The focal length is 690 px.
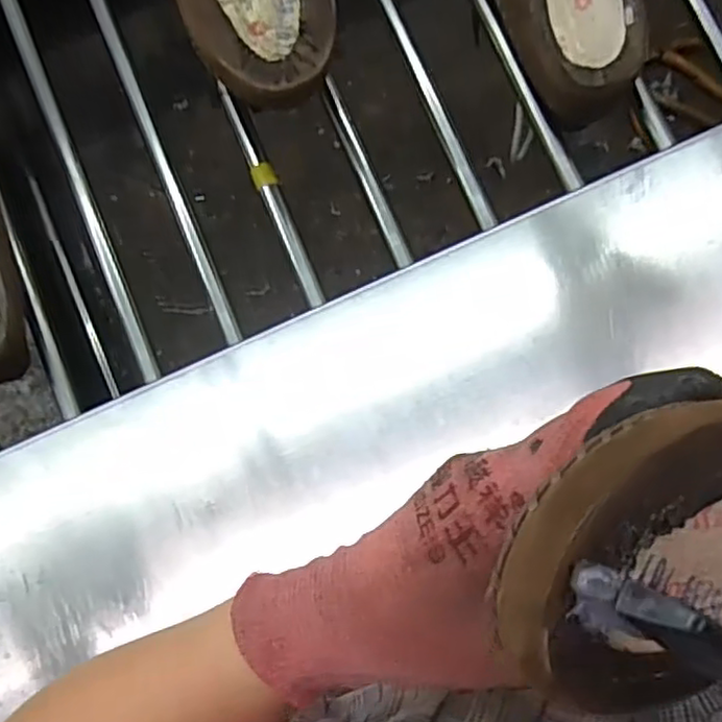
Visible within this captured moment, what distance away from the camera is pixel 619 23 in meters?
0.465

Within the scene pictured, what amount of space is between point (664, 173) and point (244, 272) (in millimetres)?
394

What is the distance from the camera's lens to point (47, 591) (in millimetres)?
415

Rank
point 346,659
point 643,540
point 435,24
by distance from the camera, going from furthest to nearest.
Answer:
point 435,24 > point 346,659 > point 643,540

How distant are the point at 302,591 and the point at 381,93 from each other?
1.907 feet

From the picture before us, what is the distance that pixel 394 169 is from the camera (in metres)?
0.709

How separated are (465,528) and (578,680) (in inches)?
2.56

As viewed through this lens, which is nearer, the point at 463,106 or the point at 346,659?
the point at 346,659

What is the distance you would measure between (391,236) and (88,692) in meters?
0.339

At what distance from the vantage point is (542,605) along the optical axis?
0.532 ft

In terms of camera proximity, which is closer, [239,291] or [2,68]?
[2,68]

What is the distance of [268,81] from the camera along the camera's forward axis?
0.437m

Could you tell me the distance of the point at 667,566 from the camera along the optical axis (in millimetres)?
188

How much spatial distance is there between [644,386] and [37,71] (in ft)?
1.667

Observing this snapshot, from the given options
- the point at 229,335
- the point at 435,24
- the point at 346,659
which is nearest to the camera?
the point at 346,659

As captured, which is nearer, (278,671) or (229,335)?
(278,671)

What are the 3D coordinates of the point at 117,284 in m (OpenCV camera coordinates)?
(-0.173, -0.052, 0.504)

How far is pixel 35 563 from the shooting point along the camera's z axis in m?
0.419

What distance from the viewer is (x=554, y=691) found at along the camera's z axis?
0.547 ft

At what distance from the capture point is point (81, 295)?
28.13 inches

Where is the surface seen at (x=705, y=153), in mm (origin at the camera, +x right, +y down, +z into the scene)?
(207, -121, 434)

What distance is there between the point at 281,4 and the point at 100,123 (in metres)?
0.320

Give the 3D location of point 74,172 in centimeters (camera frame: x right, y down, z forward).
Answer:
(-20.8, -13.3, 52.5)
